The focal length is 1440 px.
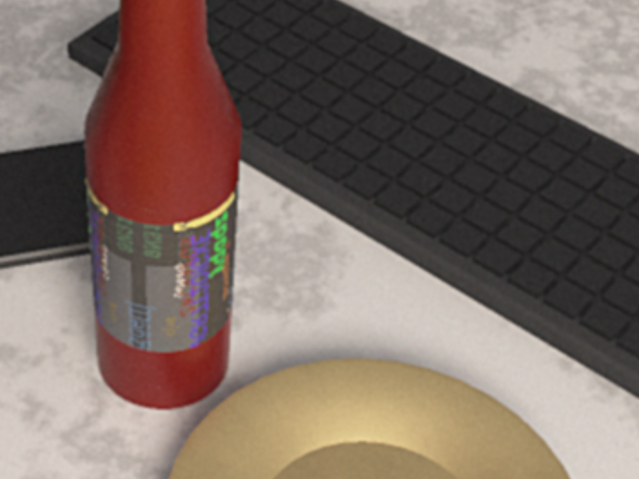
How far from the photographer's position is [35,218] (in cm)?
68.6

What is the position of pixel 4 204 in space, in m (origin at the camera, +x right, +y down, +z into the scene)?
(-0.153, -0.018, 0.691)

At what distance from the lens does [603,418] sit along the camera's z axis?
640 mm

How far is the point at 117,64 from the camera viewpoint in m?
0.514

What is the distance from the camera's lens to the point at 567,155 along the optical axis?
0.733 meters

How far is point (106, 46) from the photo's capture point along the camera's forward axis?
2.527ft

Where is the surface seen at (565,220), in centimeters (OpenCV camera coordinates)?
(11.7, -0.9, 70.4)

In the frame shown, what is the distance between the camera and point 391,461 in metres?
0.609

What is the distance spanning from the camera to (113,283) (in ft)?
1.880

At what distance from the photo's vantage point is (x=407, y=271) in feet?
2.271

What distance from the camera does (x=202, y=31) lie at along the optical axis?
50.6 cm
